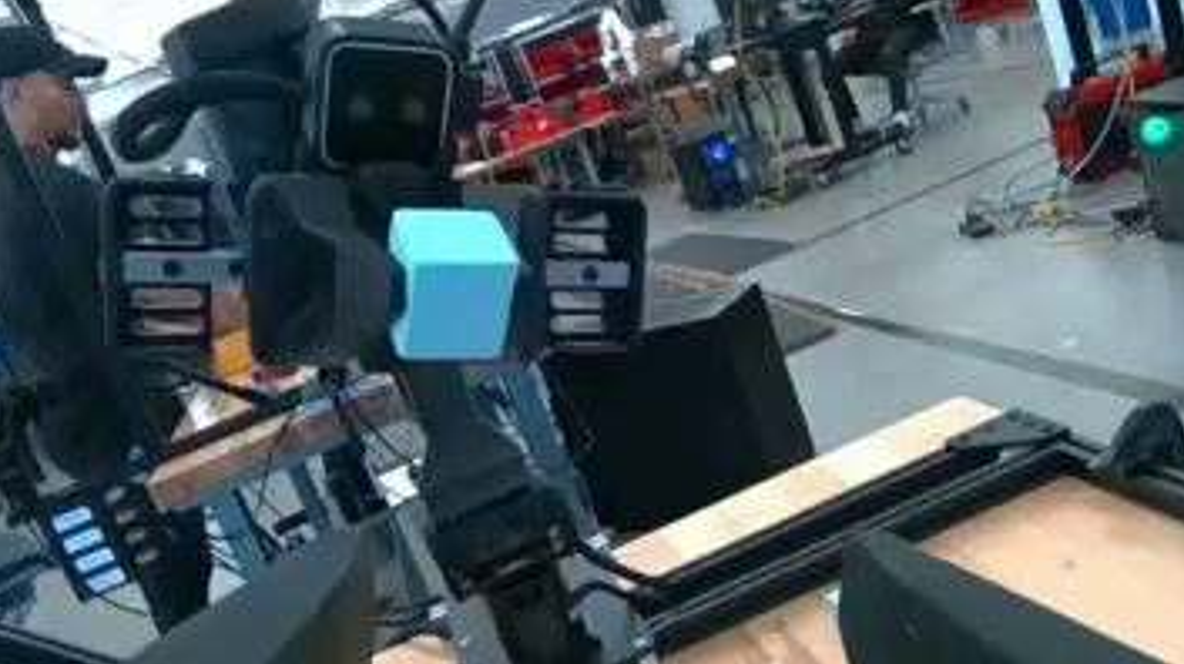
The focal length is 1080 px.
Q1. Quick check: width of the teal block at (447, 243) in centimeters?
A1. Around 3.1 cm

Q2. Where along the depth axis is the teal block at (447, 243), counting from the camera in centimeters?
A2. Around 31.2 cm

